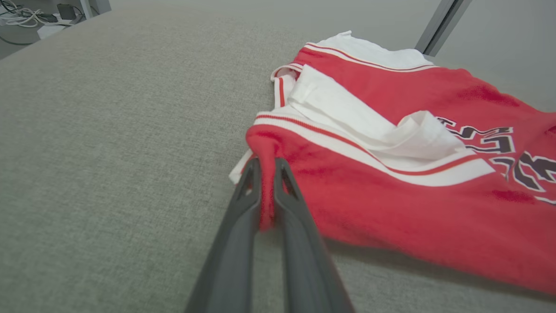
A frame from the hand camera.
The camera sees pixel (156, 179) at a depth of 6 inches.
In this photo, of pixel (36, 23) and the red garment at (396, 218), the one closer to the camera is the red garment at (396, 218).
Pixel (410, 237) lies at roughly 5 inches from the camera.
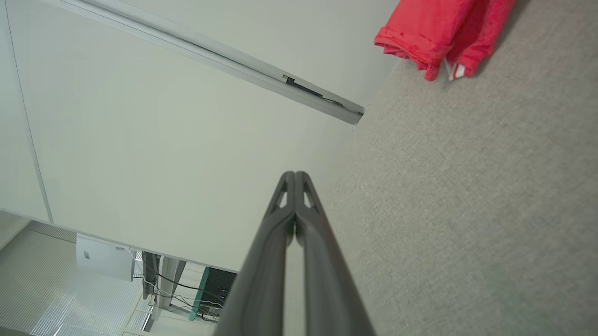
The camera sees the garment at (439, 32) at a depth of 8 inches.
In this photo, of pixel (428, 153) and pixel (546, 293), the one closer to the camera is pixel (546, 293).
Pixel (73, 222) lies at roughly 40 inches from the camera.
